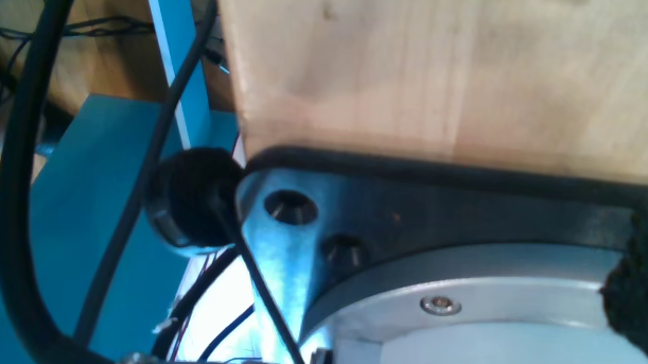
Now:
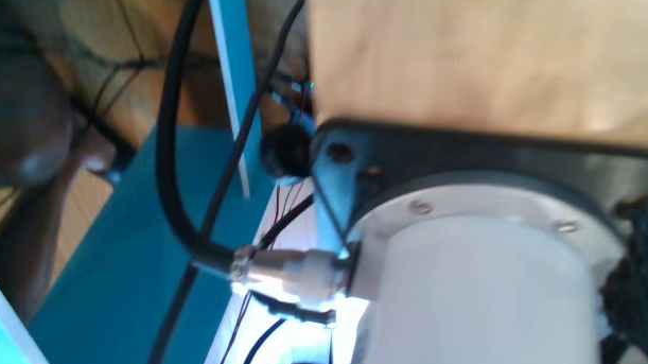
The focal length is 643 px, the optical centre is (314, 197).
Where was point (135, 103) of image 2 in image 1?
[63, 74]
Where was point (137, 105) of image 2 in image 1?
[65, 76]
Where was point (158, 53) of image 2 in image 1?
[88, 19]
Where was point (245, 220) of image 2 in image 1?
hidden
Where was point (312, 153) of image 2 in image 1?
[240, 205]
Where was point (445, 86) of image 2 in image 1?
[498, 92]
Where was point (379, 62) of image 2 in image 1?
[363, 42]
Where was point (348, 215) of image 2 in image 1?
[304, 308]
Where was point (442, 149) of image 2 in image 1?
[481, 206]
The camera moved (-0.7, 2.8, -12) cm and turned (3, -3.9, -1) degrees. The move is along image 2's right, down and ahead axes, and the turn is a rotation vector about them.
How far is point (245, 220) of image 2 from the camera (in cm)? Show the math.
Match in image 1: hidden, so can't triangulate
Depth by eye ≈ 138.5 cm
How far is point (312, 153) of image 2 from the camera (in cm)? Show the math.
Match in image 1: (240, 205)
Lens distortion: small
With the camera's turn undone = (240, 205) rotated by (-3, 3.9, 1) degrees = (284, 238)
Disparity in y = 238 - 153 = 85 px
Pixels from centre = 238 - 197 = 41 px
Depth = (focal length * move down - pixels from centre * move ahead) / disparity = (643 * 2.8 - 41 * (-12)) / 85 = (1800.4 - (-492)) / 85 = 2292.4 / 85 = 27.0 cm
